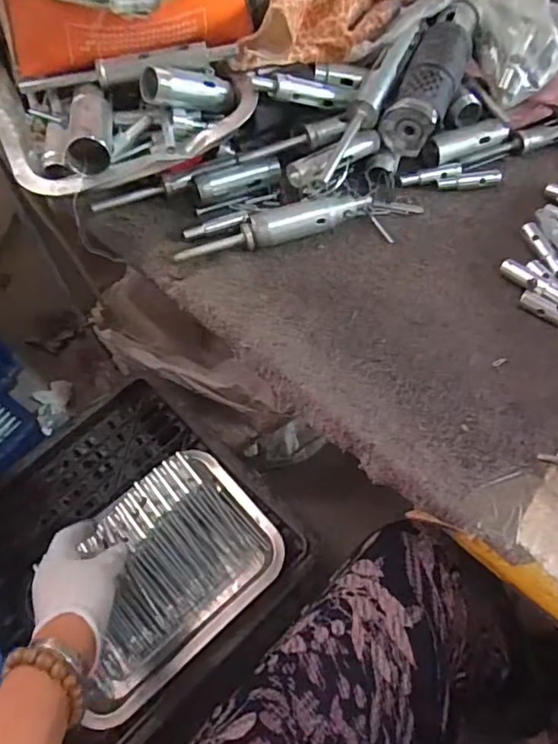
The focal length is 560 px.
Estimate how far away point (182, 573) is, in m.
0.567
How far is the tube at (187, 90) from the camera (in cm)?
40.3
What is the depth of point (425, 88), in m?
0.418
